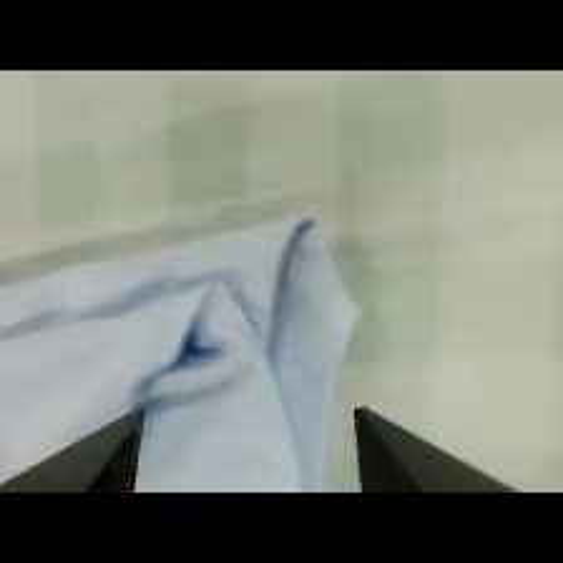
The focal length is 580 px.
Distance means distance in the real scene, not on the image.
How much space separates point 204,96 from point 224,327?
0.109m

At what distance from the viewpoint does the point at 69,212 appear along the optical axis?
30.7 cm

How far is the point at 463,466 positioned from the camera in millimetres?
147

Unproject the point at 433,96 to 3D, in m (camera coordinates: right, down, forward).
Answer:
(0.074, -0.085, 0.227)

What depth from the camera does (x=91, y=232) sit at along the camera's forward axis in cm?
30.2

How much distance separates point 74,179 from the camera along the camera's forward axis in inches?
12.00

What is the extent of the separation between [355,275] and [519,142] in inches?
3.09

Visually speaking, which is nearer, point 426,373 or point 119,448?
point 119,448

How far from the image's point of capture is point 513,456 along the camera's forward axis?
0.733 ft

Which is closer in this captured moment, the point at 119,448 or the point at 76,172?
the point at 119,448

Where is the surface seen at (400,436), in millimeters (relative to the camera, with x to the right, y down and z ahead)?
(46, 36, 168)

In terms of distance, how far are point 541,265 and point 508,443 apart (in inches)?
2.74

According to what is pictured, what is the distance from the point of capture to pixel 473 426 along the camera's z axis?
0.230 m

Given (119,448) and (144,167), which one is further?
(144,167)

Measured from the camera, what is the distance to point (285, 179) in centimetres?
25.5

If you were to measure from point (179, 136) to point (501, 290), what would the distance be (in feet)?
0.525

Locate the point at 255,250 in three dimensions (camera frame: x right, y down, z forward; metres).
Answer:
(0.005, -0.029, 0.263)

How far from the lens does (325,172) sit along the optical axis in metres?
0.247

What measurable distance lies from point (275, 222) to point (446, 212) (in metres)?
0.073

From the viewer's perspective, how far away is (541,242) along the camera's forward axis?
215mm

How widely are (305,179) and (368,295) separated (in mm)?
57
